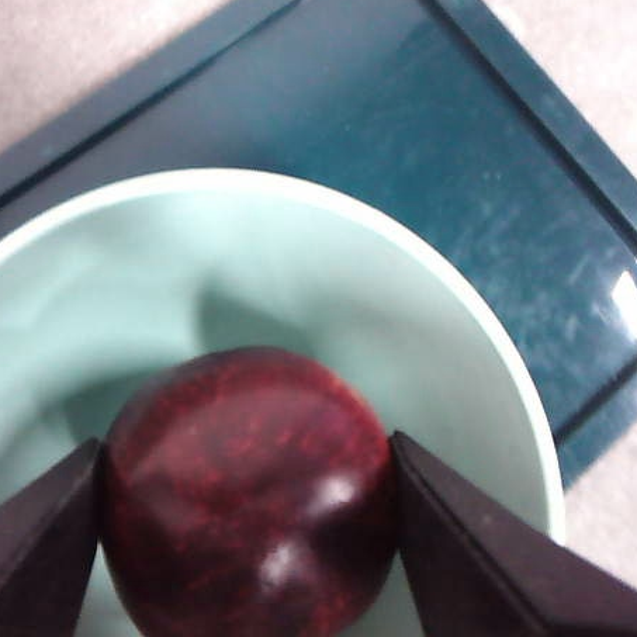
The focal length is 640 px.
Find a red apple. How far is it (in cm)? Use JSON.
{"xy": [249, 523], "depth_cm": 9.3}
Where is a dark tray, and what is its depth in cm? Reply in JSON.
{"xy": [371, 82], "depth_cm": 19.1}
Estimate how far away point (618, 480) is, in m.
0.181
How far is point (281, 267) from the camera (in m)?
0.148
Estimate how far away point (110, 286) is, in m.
0.144
